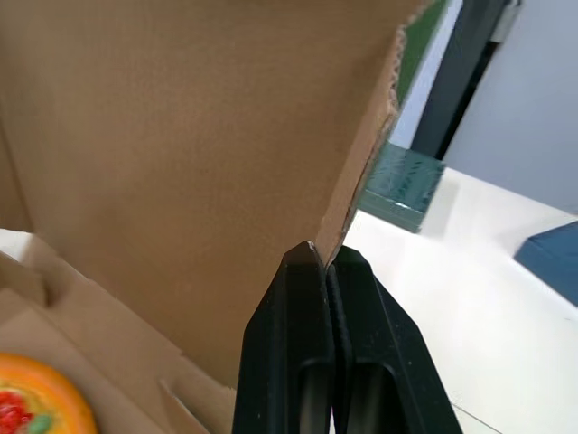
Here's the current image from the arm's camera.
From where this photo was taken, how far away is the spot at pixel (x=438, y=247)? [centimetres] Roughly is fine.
39 centimetres
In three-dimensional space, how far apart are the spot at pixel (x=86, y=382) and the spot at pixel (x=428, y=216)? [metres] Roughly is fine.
0.38 metres
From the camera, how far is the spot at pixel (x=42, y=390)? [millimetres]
207 millimetres
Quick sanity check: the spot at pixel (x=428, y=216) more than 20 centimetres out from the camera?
yes
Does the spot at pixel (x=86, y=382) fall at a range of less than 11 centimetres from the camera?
no
